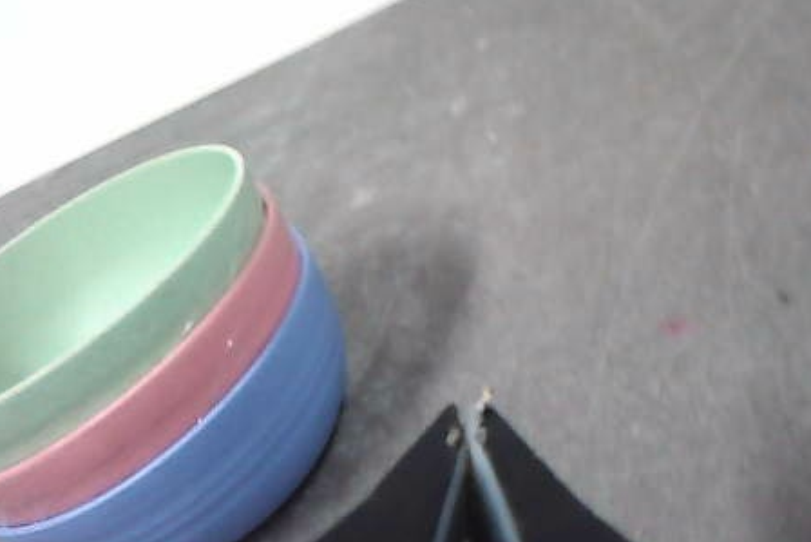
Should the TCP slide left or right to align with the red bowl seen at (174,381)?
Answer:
left
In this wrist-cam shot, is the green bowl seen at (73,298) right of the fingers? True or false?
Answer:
False.
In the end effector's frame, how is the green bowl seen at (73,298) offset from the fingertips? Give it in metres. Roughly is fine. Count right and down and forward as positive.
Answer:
[-0.17, 0.06, 0.20]
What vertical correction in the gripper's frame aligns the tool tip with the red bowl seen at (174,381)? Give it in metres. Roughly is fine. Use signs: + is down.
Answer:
0.04
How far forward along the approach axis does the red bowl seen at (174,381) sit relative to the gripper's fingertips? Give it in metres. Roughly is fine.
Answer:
0.09
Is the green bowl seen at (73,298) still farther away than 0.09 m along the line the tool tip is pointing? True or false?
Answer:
True.
